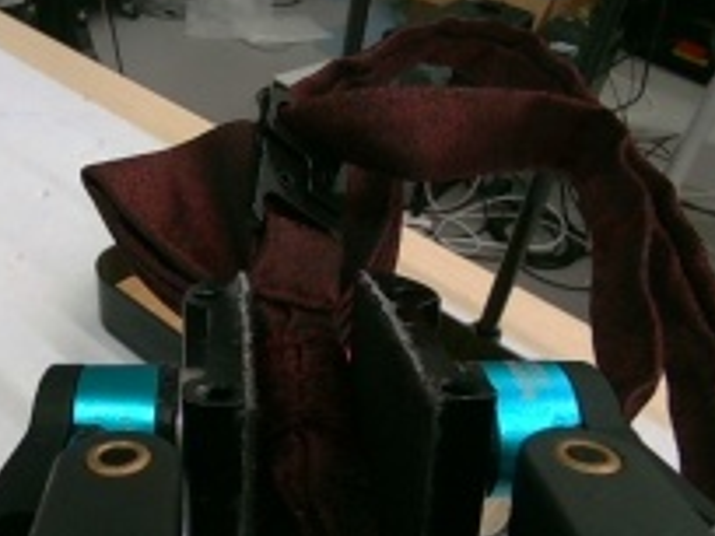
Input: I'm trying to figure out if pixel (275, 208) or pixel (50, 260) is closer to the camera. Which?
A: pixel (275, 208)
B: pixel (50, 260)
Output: A
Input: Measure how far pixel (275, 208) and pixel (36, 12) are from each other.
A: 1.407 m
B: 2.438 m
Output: A
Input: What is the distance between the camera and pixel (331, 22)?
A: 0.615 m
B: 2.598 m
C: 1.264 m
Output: B
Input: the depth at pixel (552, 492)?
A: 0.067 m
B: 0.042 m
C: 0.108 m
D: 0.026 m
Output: A
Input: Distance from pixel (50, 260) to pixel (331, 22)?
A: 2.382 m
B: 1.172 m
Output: A
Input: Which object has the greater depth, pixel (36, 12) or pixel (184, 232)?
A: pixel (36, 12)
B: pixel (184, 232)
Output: A
